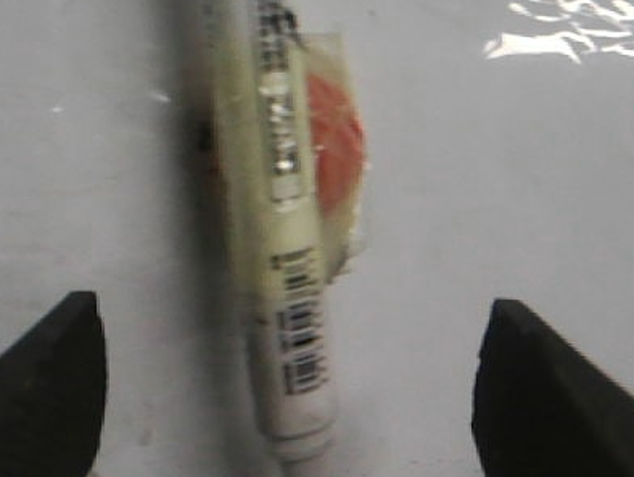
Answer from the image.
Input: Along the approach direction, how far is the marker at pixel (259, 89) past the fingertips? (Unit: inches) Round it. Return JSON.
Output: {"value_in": 1}
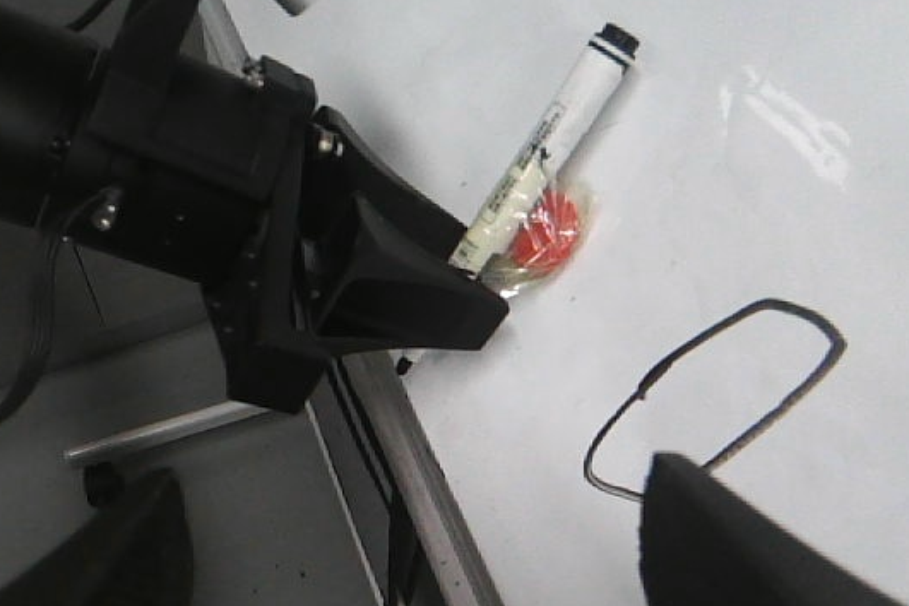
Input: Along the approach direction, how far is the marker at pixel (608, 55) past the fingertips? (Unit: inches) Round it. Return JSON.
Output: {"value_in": 7}
